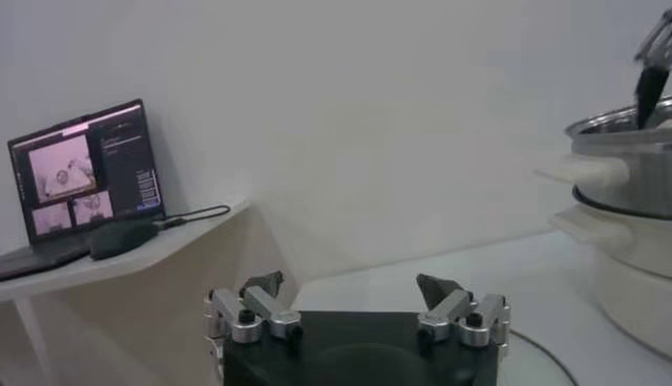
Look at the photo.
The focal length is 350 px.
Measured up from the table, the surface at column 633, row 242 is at 0.11 metres.
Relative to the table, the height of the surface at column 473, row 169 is 0.14 metres.
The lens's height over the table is 0.26 metres.
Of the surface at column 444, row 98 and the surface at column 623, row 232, the surface at column 623, row 232 is lower.
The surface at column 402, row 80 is 0.34 metres above the table.
